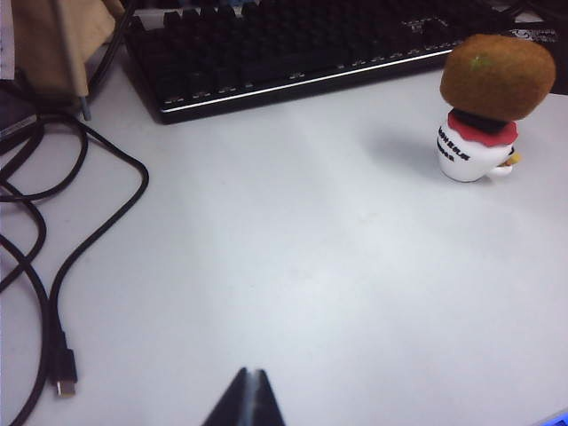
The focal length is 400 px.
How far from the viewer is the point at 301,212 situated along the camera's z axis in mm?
287

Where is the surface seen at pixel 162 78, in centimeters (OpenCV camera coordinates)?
(-11.0, -11.6, 34.7)

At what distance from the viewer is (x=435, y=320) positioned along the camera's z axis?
232 millimetres

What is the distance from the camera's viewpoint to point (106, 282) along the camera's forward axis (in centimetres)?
23.5

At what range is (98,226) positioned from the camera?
0.26 metres

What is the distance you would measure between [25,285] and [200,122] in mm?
190

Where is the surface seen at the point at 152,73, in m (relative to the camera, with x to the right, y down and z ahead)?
(-0.121, -0.122, 0.352)

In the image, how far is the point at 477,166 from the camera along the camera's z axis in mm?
302

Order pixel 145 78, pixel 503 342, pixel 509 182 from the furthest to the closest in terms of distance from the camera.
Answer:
pixel 145 78 → pixel 509 182 → pixel 503 342

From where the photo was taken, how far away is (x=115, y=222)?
0.27 m

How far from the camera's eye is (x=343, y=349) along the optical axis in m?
0.21

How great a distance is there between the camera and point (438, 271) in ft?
0.85

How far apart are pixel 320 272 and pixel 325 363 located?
58mm

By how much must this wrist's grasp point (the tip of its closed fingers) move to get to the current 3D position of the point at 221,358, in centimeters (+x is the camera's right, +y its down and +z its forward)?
(-2.7, 3.6, 11.2)

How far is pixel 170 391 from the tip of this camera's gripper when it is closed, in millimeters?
120

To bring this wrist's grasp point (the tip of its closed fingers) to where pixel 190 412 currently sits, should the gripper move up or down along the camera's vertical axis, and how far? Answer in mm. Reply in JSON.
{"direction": "down", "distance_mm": 54}

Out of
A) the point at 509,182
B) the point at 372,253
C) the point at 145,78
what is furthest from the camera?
the point at 145,78

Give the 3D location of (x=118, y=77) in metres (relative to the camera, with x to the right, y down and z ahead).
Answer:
(-0.172, -0.136, 0.402)

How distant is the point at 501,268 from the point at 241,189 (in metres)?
0.19

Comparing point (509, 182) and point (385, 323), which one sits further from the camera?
point (509, 182)

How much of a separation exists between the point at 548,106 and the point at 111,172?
43.5cm

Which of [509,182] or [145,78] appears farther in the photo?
[145,78]

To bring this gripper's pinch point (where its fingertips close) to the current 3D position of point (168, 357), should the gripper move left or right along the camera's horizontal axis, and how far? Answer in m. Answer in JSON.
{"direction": "left", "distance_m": 0.053}

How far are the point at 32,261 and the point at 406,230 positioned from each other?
23.9 centimetres

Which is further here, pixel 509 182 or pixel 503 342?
pixel 509 182

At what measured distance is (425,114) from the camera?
0.40 meters

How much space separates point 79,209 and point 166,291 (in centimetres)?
9.5
